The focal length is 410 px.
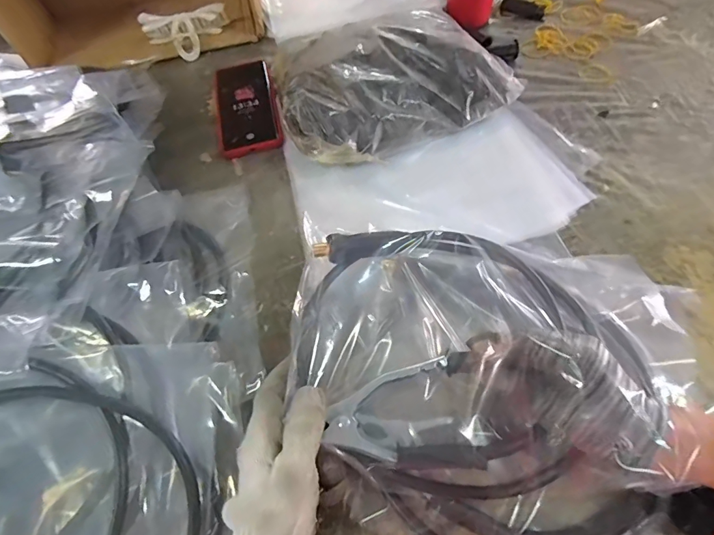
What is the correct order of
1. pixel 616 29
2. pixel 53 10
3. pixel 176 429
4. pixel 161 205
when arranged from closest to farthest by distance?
pixel 176 429, pixel 161 205, pixel 616 29, pixel 53 10

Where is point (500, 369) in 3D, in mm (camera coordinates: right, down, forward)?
(105, 75, 299)

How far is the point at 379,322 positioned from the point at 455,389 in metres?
0.09

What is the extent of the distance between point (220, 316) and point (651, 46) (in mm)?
654

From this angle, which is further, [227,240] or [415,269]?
[227,240]

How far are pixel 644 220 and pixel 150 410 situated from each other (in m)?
0.49

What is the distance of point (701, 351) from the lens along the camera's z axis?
34.8 centimetres

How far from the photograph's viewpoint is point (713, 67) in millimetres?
524

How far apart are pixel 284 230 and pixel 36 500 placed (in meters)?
0.30

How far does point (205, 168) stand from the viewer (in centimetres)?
50.4

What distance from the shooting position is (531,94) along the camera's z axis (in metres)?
0.52

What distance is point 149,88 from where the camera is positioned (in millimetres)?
556

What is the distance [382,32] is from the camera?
0.48m

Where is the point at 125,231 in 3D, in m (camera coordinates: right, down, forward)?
(-0.238, -0.037, 0.419)

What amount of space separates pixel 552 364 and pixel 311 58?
436 mm

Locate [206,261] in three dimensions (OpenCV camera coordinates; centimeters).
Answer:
(-15.7, -0.6, 42.5)

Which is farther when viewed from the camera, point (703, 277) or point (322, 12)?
point (322, 12)

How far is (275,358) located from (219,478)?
104 mm

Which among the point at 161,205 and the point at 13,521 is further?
the point at 161,205

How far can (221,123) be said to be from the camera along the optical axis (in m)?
0.53

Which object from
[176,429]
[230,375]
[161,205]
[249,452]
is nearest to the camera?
[249,452]

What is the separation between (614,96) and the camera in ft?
1.68

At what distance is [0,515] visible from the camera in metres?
0.28
